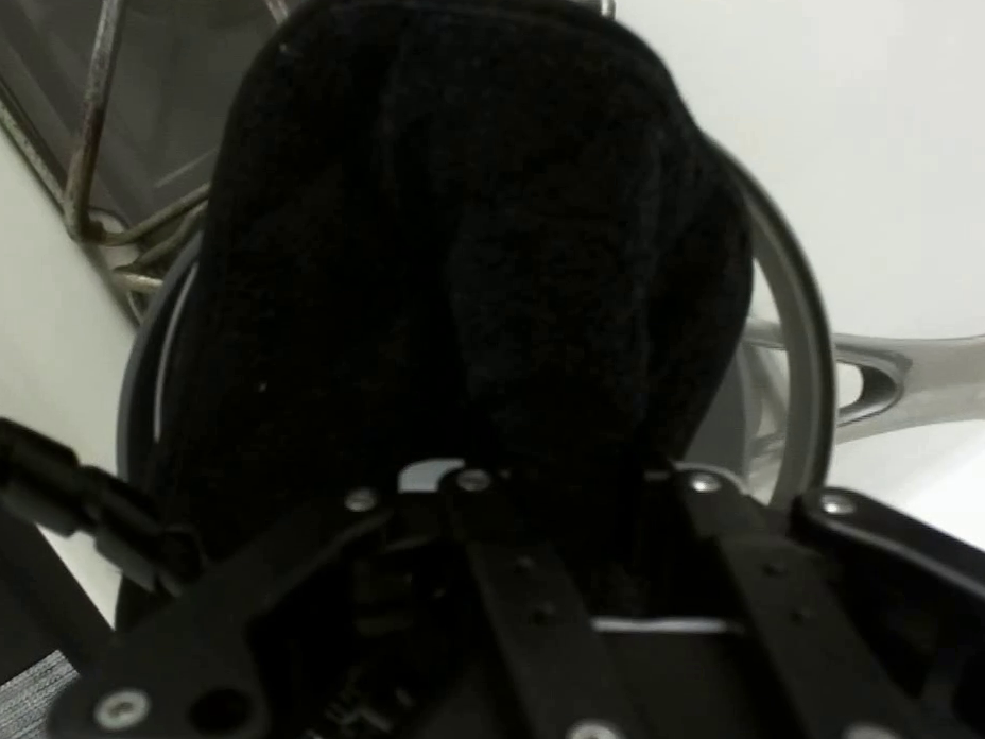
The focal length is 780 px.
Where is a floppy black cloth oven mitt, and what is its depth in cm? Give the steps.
Pixel: (467, 299)
Edge pixels: (205, 236), (730, 355)
Apparent size = √((730 − 205)² + (355 − 236)²) = 538 px
Actual size ≈ 10.6 cm
Distance = focal length × actual size ÷ apparent size = 780 × 10.6 ÷ 538 = 15.4 cm
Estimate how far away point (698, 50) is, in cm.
32.3
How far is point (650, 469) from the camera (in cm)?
13.8
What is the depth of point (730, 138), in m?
0.332
